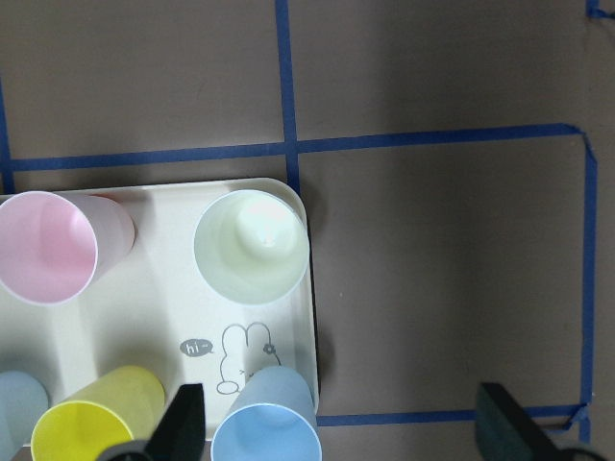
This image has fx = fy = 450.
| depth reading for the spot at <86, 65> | 356 mm. |
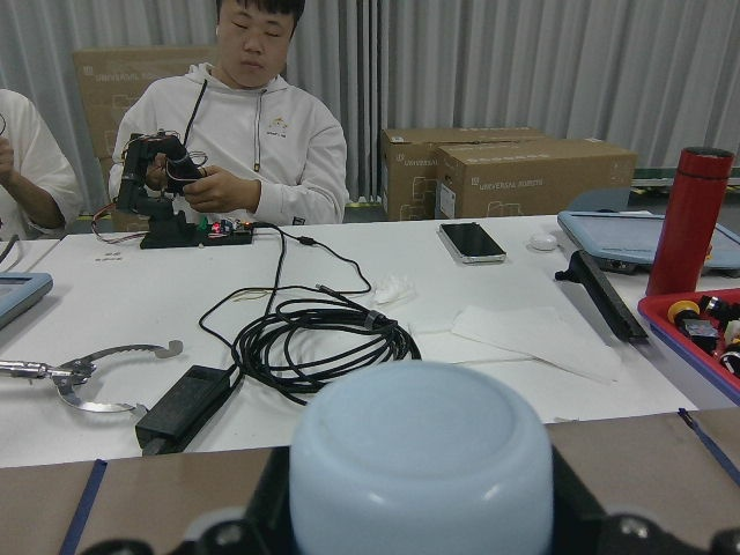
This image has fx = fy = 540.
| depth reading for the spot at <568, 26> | 3070 mm. |
